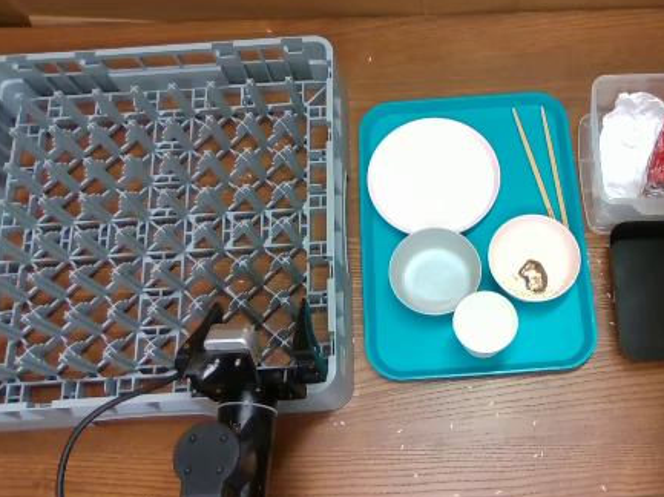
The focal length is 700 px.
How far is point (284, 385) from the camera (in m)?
0.70
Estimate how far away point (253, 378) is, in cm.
69.1
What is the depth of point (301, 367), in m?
0.71
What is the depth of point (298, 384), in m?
0.73
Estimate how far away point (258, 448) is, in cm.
67.5
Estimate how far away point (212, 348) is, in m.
0.76
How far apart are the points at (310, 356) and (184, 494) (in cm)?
17.6
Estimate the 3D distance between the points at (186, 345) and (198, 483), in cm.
17.8
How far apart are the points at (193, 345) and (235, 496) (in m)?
0.17
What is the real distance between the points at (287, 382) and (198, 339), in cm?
11.2
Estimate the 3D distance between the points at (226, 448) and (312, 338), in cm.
18.0
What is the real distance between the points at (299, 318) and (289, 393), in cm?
7.8
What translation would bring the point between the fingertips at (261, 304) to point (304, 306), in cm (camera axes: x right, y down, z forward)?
5.0, 0.0, -1.8
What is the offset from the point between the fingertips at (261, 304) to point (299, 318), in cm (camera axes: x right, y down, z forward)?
4.8, 1.2, -3.2
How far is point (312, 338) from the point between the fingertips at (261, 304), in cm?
6.9
